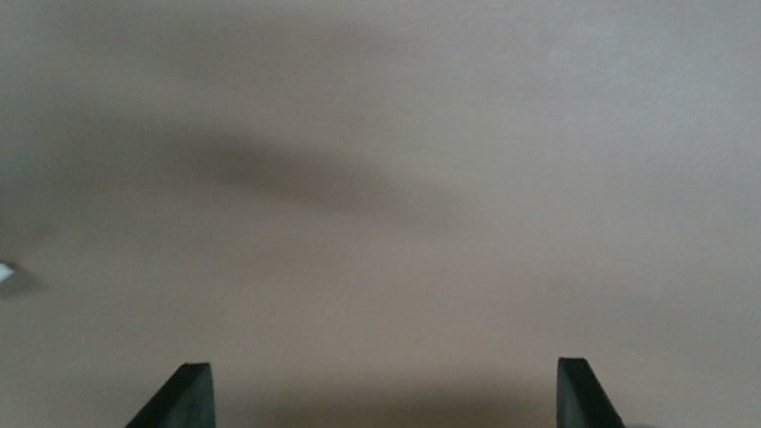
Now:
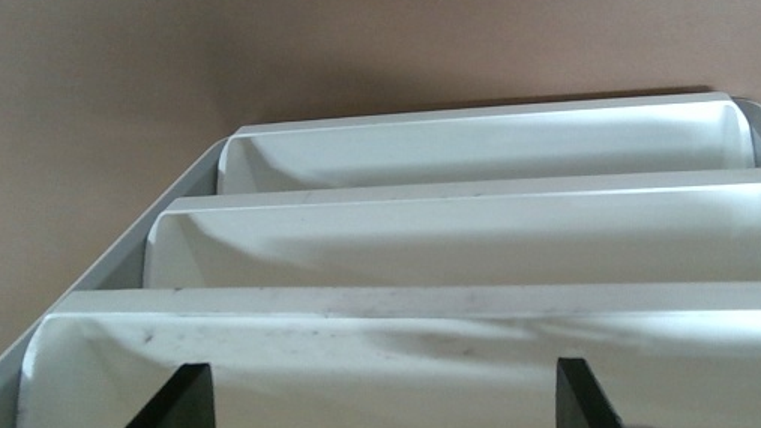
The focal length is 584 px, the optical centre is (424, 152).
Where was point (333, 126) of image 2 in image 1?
out of view
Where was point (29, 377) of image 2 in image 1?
out of view
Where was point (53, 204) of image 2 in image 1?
out of view
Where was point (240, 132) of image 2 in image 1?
out of view
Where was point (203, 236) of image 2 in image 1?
out of view
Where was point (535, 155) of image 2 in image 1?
out of view
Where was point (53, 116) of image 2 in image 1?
out of view
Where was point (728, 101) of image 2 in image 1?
out of view
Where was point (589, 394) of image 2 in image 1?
on the gripper
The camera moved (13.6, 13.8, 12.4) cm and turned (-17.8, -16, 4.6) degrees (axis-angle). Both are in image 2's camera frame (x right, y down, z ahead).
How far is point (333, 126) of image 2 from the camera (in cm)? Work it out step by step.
Match in image 1: out of view, so can't triangulate
Estimated depth ≈ 30.2 cm
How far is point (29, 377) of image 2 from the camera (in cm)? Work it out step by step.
Match in image 1: out of view, so can't triangulate
Estimated depth ≈ 18.8 cm
